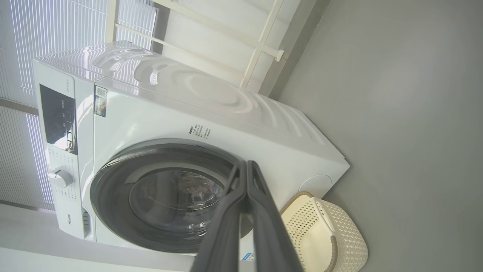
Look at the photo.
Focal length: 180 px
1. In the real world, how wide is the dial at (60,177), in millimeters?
57 mm wide.
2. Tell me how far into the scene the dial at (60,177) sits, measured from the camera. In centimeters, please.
Estimated at 47 cm.
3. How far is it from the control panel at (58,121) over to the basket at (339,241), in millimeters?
~692 mm
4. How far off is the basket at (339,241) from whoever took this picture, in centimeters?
Maybe 41 cm.
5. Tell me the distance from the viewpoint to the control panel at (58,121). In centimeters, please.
41 cm or so.
